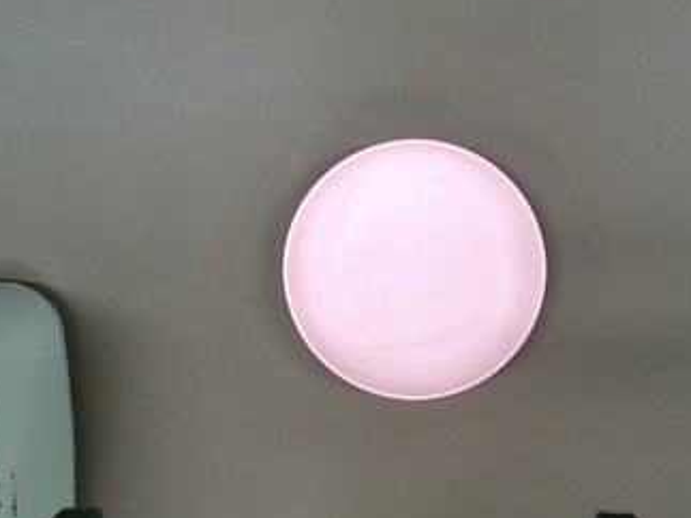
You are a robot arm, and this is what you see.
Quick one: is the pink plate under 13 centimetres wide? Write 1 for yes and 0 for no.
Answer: 0
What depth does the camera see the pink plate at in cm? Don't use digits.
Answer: Sixty-five centimetres
